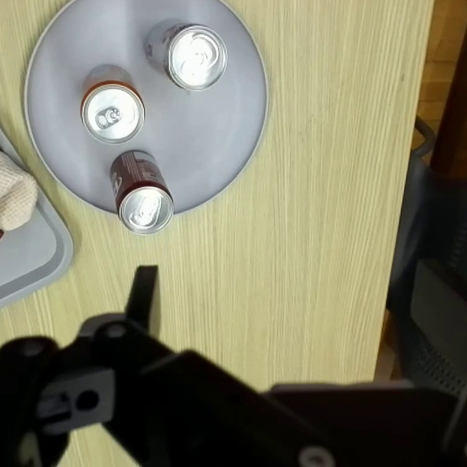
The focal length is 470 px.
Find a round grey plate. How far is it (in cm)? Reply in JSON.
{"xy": [226, 172], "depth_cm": 58.1}
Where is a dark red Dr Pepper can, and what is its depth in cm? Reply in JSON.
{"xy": [139, 176], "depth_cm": 47.5}
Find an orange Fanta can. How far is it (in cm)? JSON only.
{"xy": [113, 111], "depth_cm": 41.9}
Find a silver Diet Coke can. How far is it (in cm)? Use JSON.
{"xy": [194, 58], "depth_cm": 41.3}
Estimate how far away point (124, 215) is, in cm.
46.6
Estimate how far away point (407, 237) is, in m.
1.090
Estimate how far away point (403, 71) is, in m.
0.582
